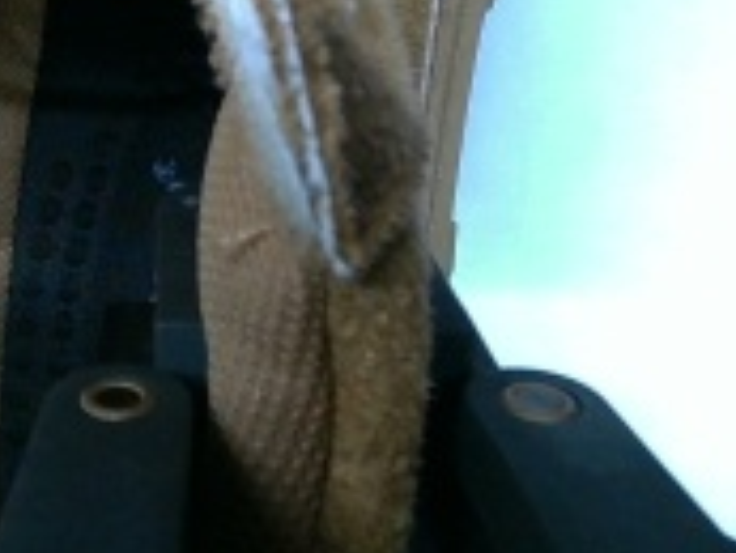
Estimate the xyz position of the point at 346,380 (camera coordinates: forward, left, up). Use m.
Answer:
(0.072, 0.002, -0.008)

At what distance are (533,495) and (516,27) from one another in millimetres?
252

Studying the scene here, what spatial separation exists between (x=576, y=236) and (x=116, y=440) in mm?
263

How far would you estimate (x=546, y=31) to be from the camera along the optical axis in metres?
0.299

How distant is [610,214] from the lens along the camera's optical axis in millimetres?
314

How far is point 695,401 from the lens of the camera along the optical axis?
0.329m

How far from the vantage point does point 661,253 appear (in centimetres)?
31.7

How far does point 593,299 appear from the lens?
1.053 ft

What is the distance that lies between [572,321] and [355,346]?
0.261 m

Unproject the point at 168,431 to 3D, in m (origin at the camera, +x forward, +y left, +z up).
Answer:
(0.070, 0.015, -0.012)

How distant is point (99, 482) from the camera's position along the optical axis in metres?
0.064

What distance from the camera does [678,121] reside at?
0.305m

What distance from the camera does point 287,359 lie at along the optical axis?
0.072 m

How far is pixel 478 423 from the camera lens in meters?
0.075

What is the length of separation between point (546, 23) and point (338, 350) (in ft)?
0.815

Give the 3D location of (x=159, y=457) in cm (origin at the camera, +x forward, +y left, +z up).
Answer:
(6.7, 1.5, -1.3)

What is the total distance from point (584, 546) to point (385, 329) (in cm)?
1.9
